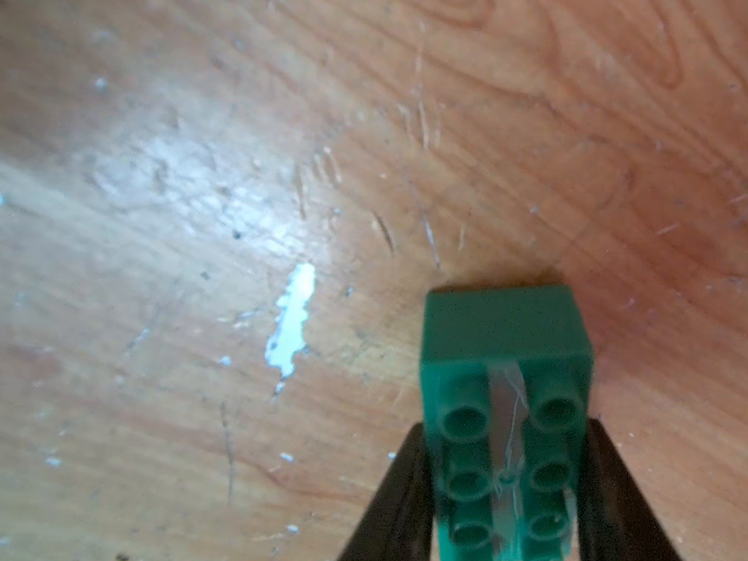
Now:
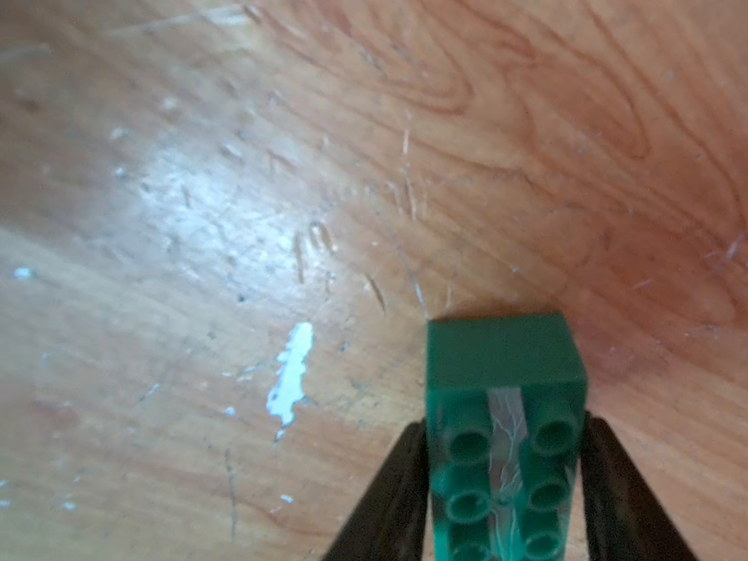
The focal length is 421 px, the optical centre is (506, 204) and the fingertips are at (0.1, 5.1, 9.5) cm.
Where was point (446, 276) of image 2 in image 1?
[459, 215]
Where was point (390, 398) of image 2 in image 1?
[397, 349]
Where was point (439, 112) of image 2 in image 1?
[457, 25]
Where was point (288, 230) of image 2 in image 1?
[288, 158]
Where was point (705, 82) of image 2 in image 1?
[745, 0]
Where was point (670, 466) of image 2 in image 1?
[684, 428]
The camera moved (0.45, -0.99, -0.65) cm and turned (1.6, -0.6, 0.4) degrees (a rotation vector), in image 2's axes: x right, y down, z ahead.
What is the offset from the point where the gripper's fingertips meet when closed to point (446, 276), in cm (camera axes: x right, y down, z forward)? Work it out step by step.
Match in image 1: (459, 215)
Lens distortion: small, but non-square pixels can throw off triangulation
Depth by eye ≈ 9.0 cm
Right of the camera = (x − centre x) × depth ÷ focal length = (446 − 506) × 9.0 ÷ 421 = -1.3 cm
Down from the camera = (y − centre y) × depth ÷ focal length = (276 − 204) × 9.0 ÷ 421 = 1.5 cm
From the fingertips = (right, down, depth) − fingertips = (-1.3, 1.5, 9.0) − (0.1, 5.1, 9.5) = (-1.4, -3.6, -0.5) cm
Between the fingers? no
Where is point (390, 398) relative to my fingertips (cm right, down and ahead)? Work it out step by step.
Match in image 1: (397, 349)
Lens distortion: small, but non-square pixels can throw off triangulation
Depth by eye ≈ 10.0 cm
Right of the camera ≈ -2.8 cm
Down from the camera ≈ 4.3 cm
From the fingertips = (right, down, depth) − fingertips = (-2.8, 4.3, 10.0) − (0.1, 5.1, 9.5) = (-2.9, -0.8, 0.5) cm
Between the fingers? maybe
